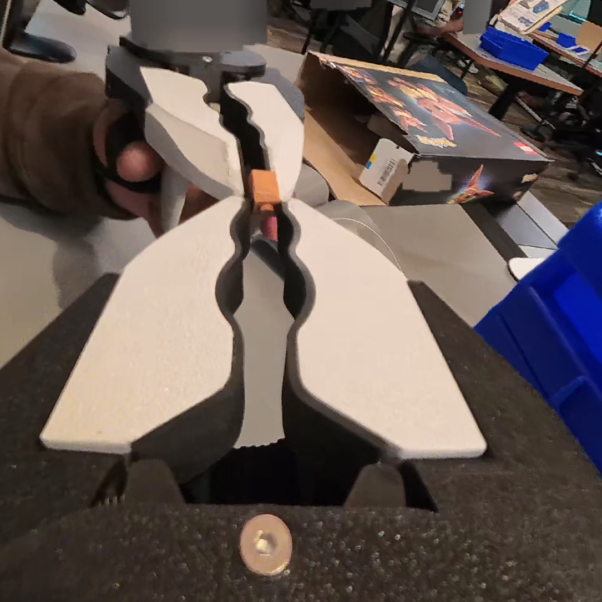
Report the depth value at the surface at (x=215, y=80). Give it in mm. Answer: 204 mm.
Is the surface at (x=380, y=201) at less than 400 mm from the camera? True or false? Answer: False.
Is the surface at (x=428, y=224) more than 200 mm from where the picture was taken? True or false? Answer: True.
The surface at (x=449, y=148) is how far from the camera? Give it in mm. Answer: 526 mm.
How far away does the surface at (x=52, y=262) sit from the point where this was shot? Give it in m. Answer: 0.301 m.
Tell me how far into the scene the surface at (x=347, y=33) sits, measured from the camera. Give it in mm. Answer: 2394 mm.
